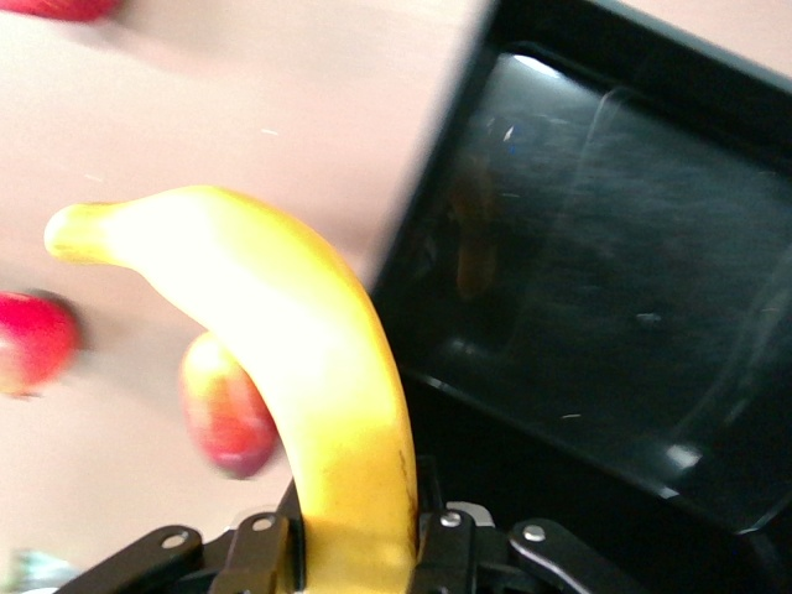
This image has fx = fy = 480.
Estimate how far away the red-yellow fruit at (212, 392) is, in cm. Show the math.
True span ≈ 10.5 cm
Edges: (188, 349), (256, 471)
Apparent span = √((256 - 188)² + (471 - 349)²) = 140 px
Distance from the camera = focal length × true span / apparent span = 480 × 10.5 / 140 = 36.0 cm
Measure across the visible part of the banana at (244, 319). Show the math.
True span ≈ 11.2 cm
Edges: (150, 196), (414, 541)
Apparent span = √((414 - 150)² + (541 - 196)²) = 434 px
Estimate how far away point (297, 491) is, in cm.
13.3
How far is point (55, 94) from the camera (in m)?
0.33
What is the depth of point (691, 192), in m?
0.26
